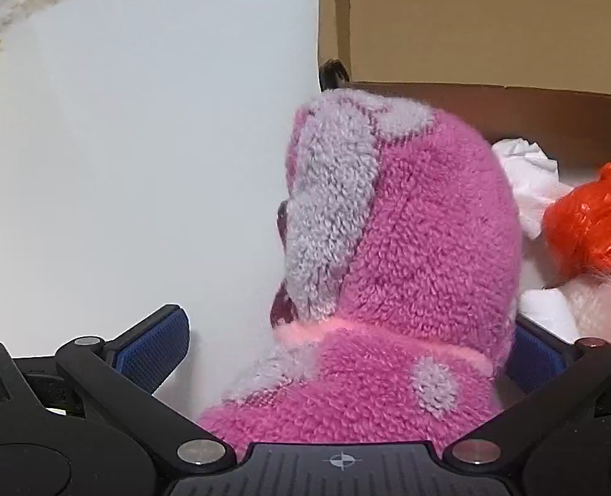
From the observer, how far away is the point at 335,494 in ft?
0.181

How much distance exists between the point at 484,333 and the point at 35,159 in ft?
0.784

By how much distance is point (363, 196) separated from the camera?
0.393 ft

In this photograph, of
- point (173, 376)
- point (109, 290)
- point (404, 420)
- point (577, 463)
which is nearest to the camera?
point (577, 463)

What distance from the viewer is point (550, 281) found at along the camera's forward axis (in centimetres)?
15.9

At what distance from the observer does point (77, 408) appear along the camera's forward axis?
89 millimetres

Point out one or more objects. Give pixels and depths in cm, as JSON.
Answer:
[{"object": "empty cardboard box", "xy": [518, 2], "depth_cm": 27.2}, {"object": "table", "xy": [94, 158], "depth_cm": 22.2}]

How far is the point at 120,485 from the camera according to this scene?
55 mm

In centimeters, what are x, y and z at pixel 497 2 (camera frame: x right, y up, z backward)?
(13.2, 17.0, -27.3)

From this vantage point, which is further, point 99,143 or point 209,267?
point 99,143

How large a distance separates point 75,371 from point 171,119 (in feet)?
0.573

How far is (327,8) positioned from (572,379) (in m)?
0.182

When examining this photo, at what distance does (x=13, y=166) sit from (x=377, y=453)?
25.1 centimetres

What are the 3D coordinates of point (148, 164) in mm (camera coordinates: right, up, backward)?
(-76, 39, -215)

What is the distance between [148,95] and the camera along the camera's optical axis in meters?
0.247

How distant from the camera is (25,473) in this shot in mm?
53

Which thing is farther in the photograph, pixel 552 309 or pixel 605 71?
pixel 605 71

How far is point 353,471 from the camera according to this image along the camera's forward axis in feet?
0.196
